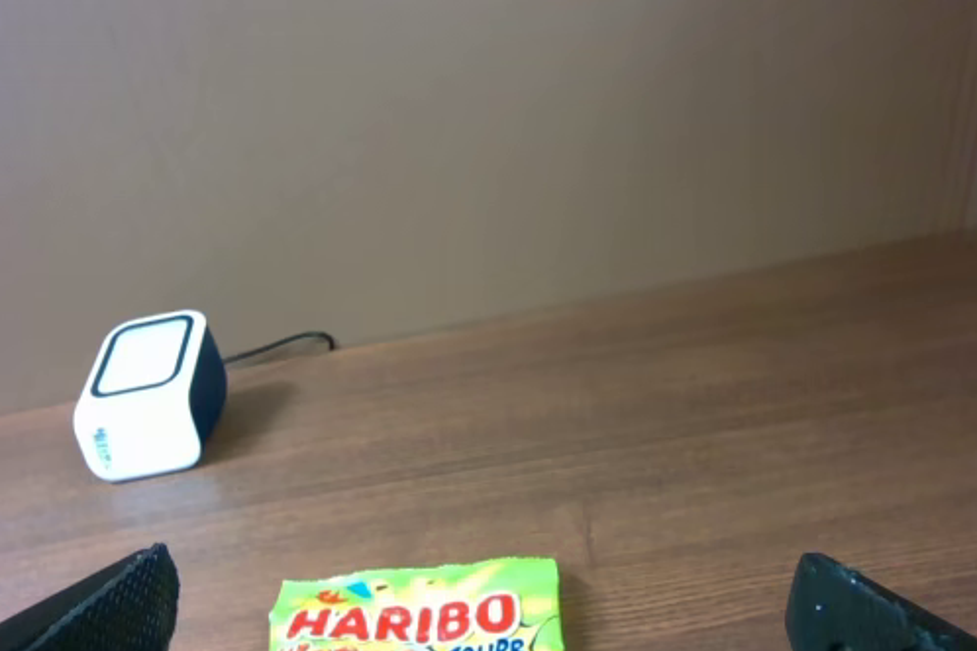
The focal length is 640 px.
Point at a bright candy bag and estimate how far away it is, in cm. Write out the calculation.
Location: (442, 634)
Opposite edges: (271, 631), (560, 631)
Size in the image = 560 − 271 = 289 px
Real size ≈ 12.9 cm
Depth = focal length × real size / size in the image = 640 × 12.9 / 289 = 28.6 cm
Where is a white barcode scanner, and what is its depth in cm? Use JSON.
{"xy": [155, 391], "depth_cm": 47.6}
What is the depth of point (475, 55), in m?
0.535
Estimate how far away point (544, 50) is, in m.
0.538
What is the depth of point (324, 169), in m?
0.567
